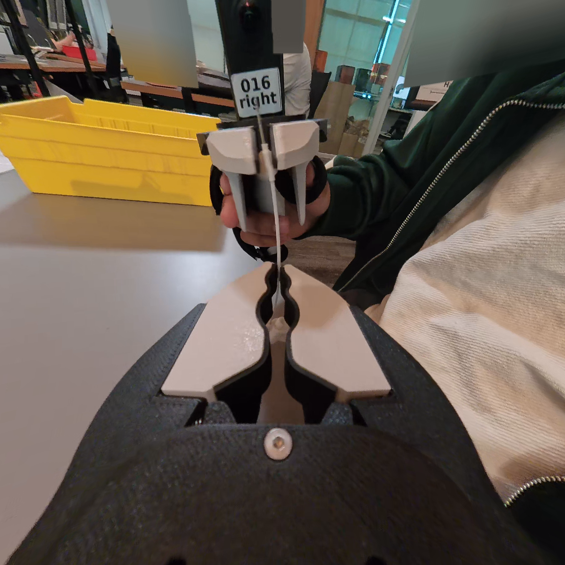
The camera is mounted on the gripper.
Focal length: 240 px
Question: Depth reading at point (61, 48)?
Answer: 2.682 m

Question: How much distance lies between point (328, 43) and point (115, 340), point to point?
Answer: 6.900 m

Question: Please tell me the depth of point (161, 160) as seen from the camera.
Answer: 0.344 m

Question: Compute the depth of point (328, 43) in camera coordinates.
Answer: 4.870 m

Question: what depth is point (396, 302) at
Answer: 0.258 m

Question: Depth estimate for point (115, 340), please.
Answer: 0.198 m

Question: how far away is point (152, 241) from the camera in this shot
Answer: 0.309 m

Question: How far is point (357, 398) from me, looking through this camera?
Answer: 0.063 m

